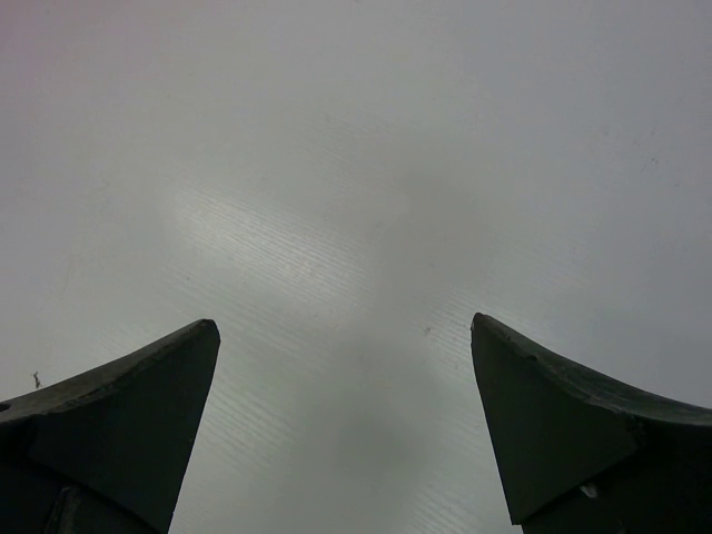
[INFO] viewer distance to the spot at (633,235) (m): 0.297
[INFO] viewer distance to the spot at (89,470) (m): 0.079
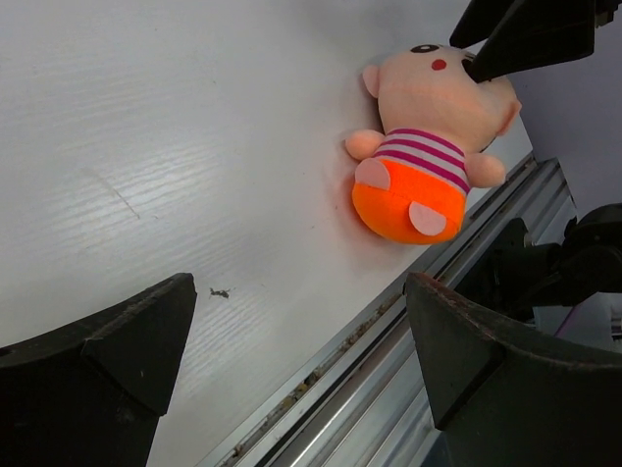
[INFO] viewer distance to the spot at (394,86) (m): 0.298
[INFO] viewer distance to the spot at (228,121) (m): 0.252
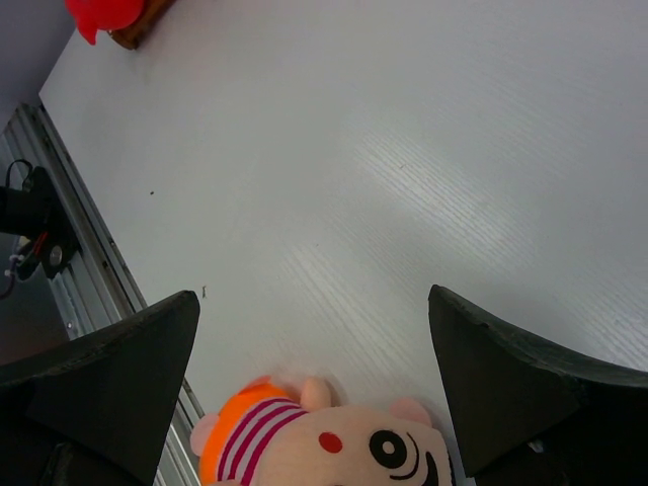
[INFO] viewer distance to the spot at (292,362) (m): 0.334
[INFO] viewer distance to the spot at (512,169) (m): 0.272
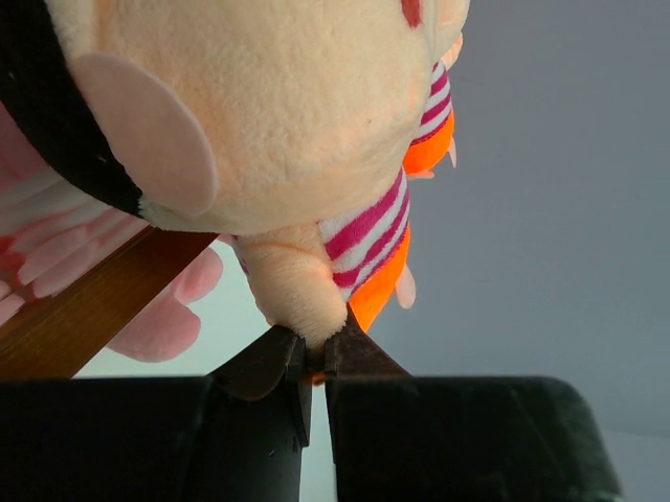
[INFO] viewer distance to the spot at (137,105) (m): 0.077
[INFO] viewer distance to the spot at (546,354) (m): 0.680
